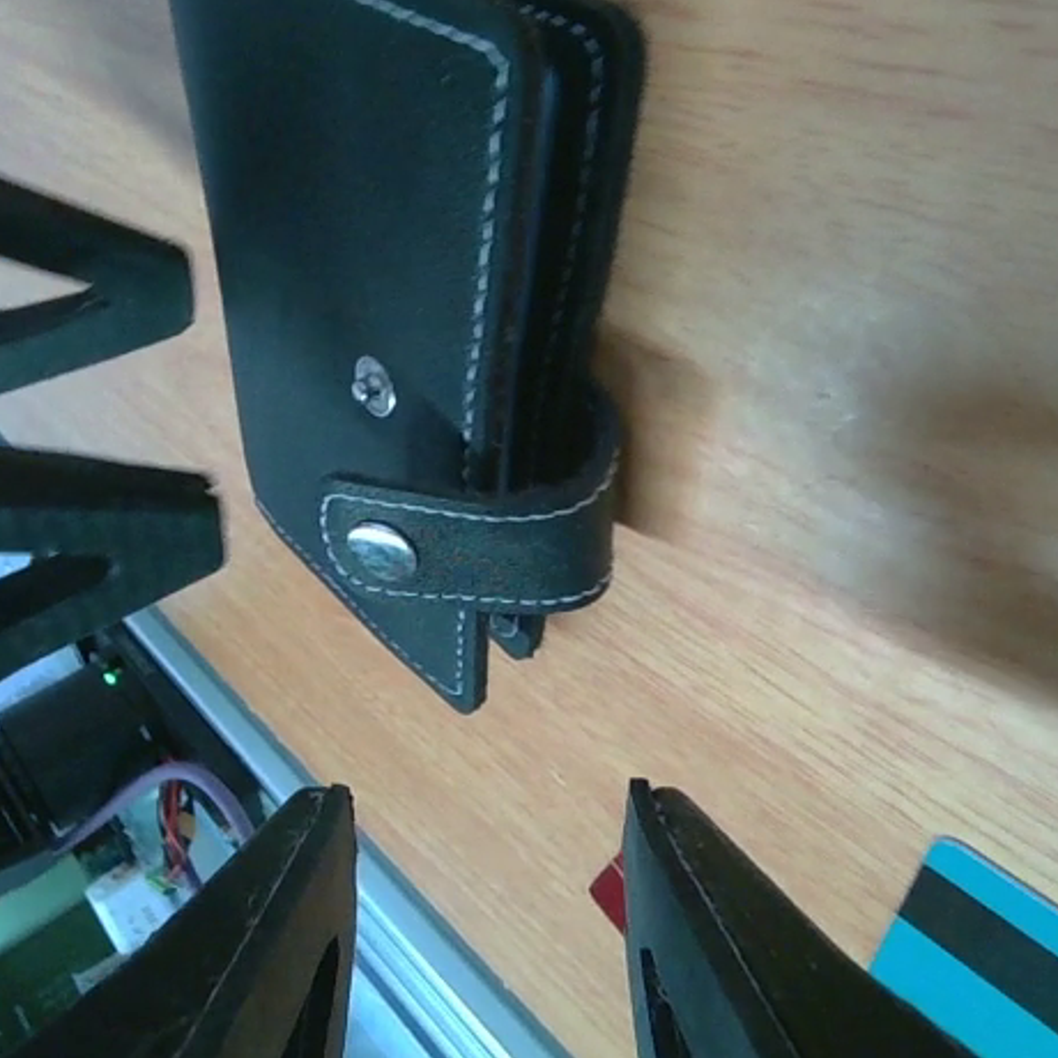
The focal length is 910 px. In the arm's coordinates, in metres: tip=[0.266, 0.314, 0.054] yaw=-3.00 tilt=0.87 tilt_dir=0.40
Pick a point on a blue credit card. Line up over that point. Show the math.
Blue credit card: at (992, 962)
Where the gripper would land: (742, 640)
Offset right in the image ≈ 0.042 m
Offset up in the image ≈ -0.024 m
Image right, in the arm's axes = (cos(yaw), sin(yaw)) = (cos(-3.00), sin(-3.00)) = (-0.990, -0.141)
Image up, in the arm's axes = (-sin(yaw), cos(yaw)) = (0.141, -0.990)
Move = offset right × image right + offset up × image up = 0.042 × (-0.990, -0.141) + (-0.024) × (0.141, -0.990) = (-0.045, 0.018) m
New position = tip + move = (0.266, 0.314) + (-0.045, 0.018) = (0.221, 0.332) m
Length of the move = √((-0.045)² + 0.018²) = 0.048 m
Already lined up (within 0.02 m)? 0.048 ≥ 0.02, so no
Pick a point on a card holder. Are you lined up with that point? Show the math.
Card holder: at (415, 134)
Where the gripper would land: (742, 640)
Offset right in the image ≈ -0.038 m
Offset up in the image ≈ 0.059 m
Image right, in the arm's axes = (cos(yaw), sin(yaw)) = (cos(-3.00), sin(-3.00)) = (-0.990, -0.141)
Image up, in the arm's axes = (-sin(yaw), cos(yaw)) = (0.141, -0.990)
Move = offset right × image right + offset up × image up = -0.038 × (-0.990, -0.141) + 0.059 × (0.141, -0.990) = (0.046, -0.053) m
New position = tip + move = (0.266, 0.314) + (0.046, -0.053) = (0.312, 0.261) m
Length of the move = √(0.046² + (-0.053)²) = 0.070 m
Lined up (within 0.02 m)? 0.070 ≥ 0.02, so no
